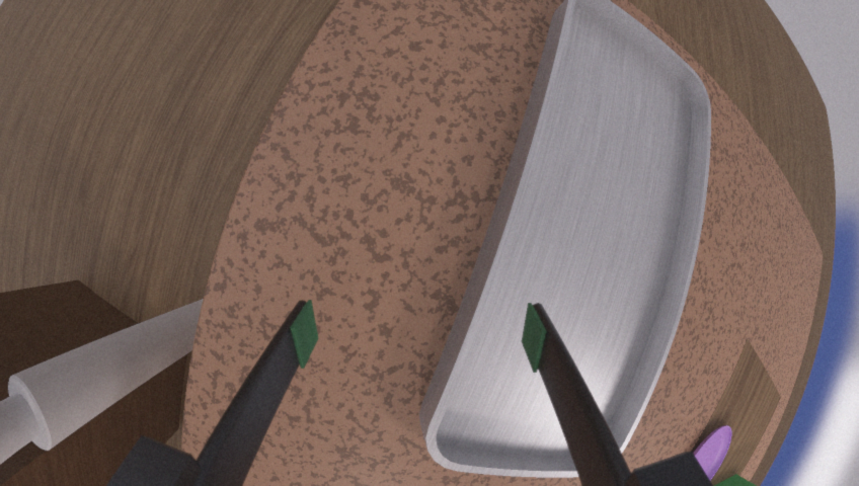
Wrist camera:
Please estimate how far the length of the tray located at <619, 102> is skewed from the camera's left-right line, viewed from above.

70°

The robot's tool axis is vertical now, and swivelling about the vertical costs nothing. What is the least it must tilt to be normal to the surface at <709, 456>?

0°

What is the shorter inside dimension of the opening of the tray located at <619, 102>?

17.0 cm

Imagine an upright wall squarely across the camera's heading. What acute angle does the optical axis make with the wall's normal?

80°

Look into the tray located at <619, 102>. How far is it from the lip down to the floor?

2.3 cm

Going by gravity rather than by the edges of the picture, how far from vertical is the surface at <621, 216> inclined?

90°

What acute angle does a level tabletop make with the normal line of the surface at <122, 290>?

90°

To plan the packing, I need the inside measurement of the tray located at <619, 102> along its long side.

37.5 cm

